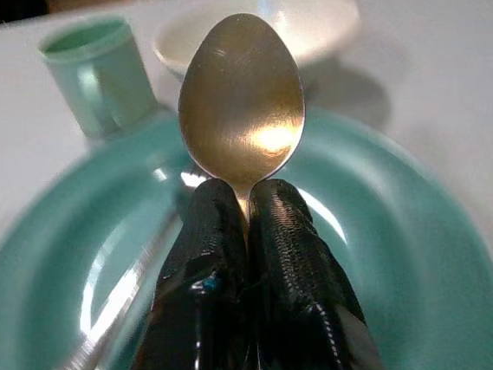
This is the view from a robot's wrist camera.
For a two-finger grasp, how wide is the gold spoon at pixel column 243, row 102? Give it in inches.
1.8

What's the camera's distance to the gold spoon at pixel column 243, row 102? Give it in inches.
4.7

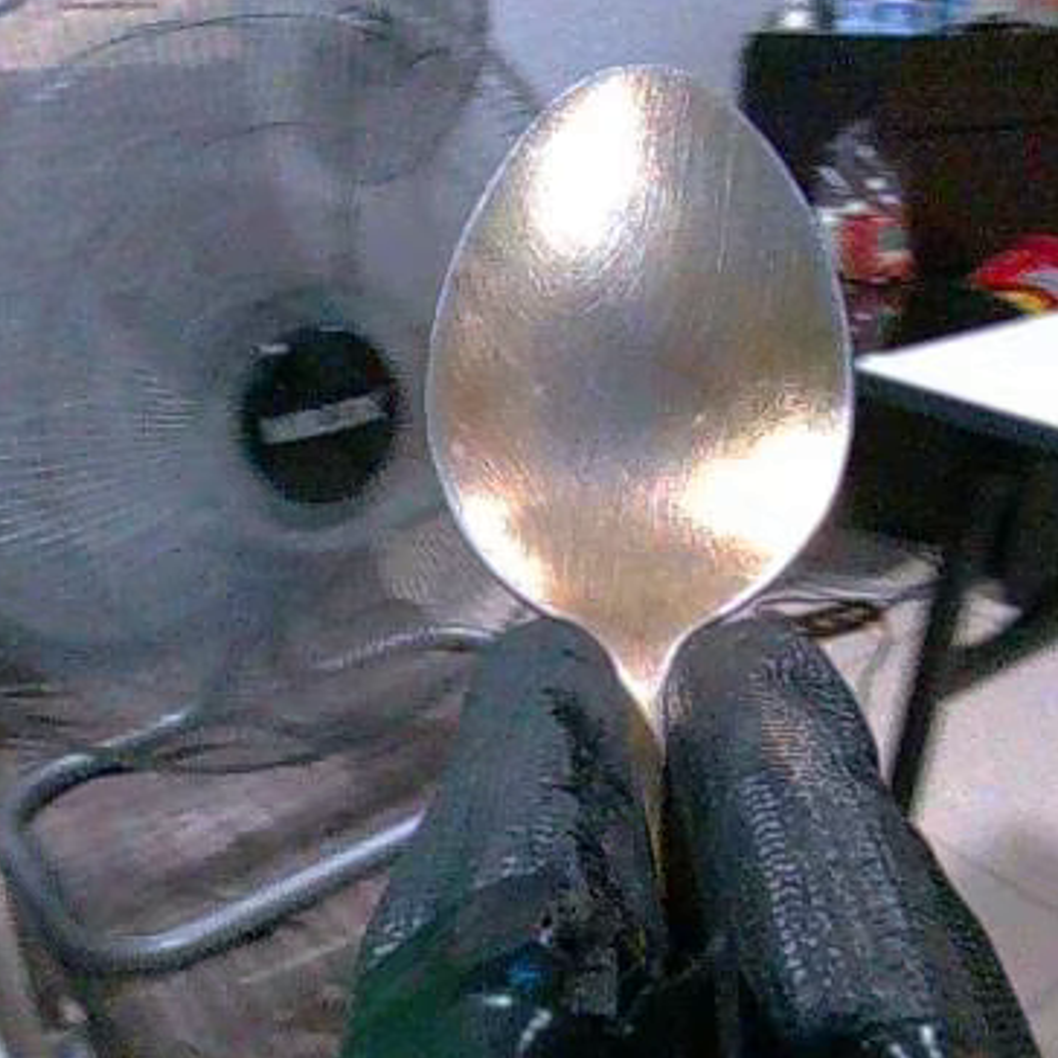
For a two-finger grasp, how wide is the spoon at pixel column 637, row 370? Give it in inches.
1.8

What's the camera's distance to the spoon at pixel column 637, row 370? Give it in inches.
4.6

